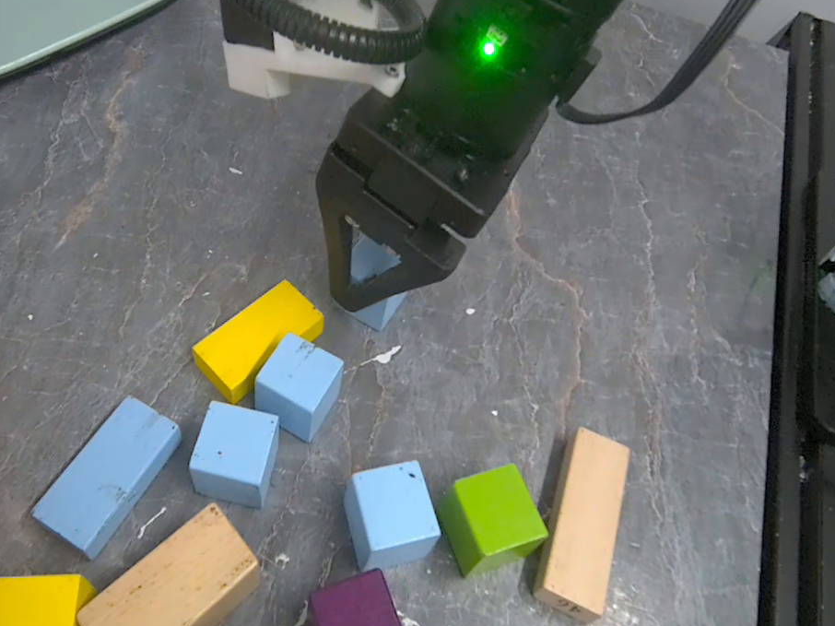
### Scanning the image column by column from right to left, which do you reach first, the light-blue cube located at (389, 510) or the blue block located at (82, 510)?
The light-blue cube

### If the image were rotated 90 degrees counterclockwise, would the blue block located at (82, 510) be below or above the light-blue cube located at (389, 510)?
Below

